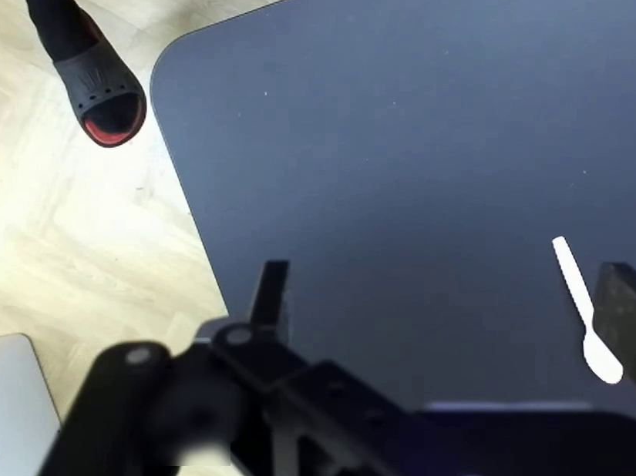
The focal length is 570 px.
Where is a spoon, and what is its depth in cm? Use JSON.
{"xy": [581, 298], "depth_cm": 52.4}
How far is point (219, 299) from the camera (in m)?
1.36
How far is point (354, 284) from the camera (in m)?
0.54
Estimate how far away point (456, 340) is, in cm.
54.0
